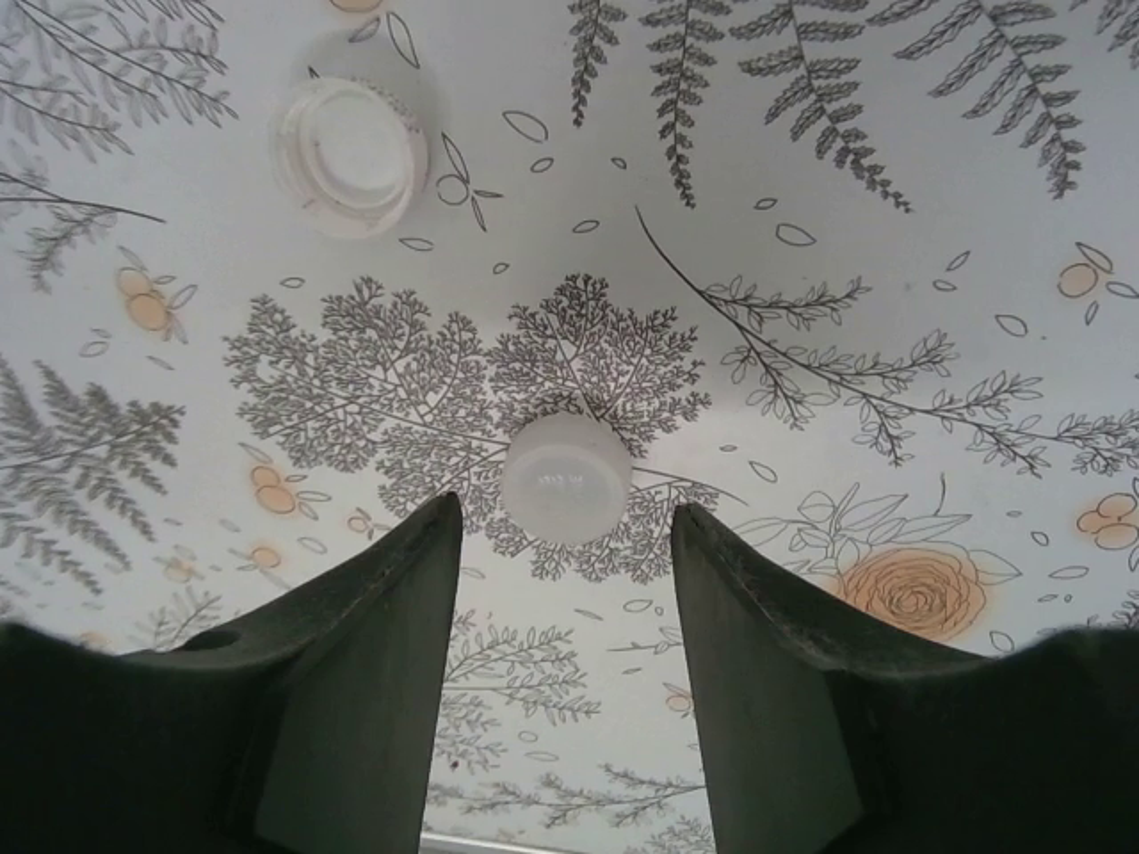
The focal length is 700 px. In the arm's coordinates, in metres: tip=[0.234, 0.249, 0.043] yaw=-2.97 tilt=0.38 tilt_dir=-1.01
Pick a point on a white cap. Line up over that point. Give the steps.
White cap: pixel (566, 477)
Where the gripper would land: (576, 473)
Offset right in the picture ≈ -0.002 m
Offset up in the picture ≈ -0.001 m
Picture right, in the arm's axes = (cos(yaw), sin(yaw)) = (cos(-2.97), sin(-2.97)) = (-0.985, -0.171)
Picture up, in the arm's axes = (-sin(yaw), cos(yaw)) = (0.171, -0.985)
Move = offset right · picture right + offset up · picture up = -0.002 · (-0.985, -0.171) + (-0.001) · (0.171, -0.985) = (0.002, 0.001) m
New position = tip + move = (0.234, 0.249) + (0.002, 0.001) = (0.236, 0.250) m
Length of the move = √(0.002² + 0.001²) = 0.002 m
Lined up to begin with (within 0.02 m)? 0.002 < 0.02, so yes
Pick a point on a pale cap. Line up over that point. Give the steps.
Pale cap: pixel (351, 155)
Where the gripper would land: (576, 473)
Offset right in the picture ≈ -0.050 m
Offset up in the picture ≈ 0.068 m
Picture right, in the arm's axes = (cos(yaw), sin(yaw)) = (cos(-2.97), sin(-2.97)) = (-0.985, -0.171)
Picture up, in the arm's axes = (-sin(yaw), cos(yaw)) = (0.171, -0.985)
Move = offset right · picture right + offset up · picture up = -0.050 · (-0.985, -0.171) + 0.068 · (0.171, -0.985) = (0.061, -0.058) m
New position = tip + move = (0.234, 0.249) + (0.061, -0.058) = (0.295, 0.191) m
Length of the move = √(0.061² + (-0.058)²) = 0.084 m
Lined up to begin with (within 0.02 m)? 0.084 ≥ 0.02, so no
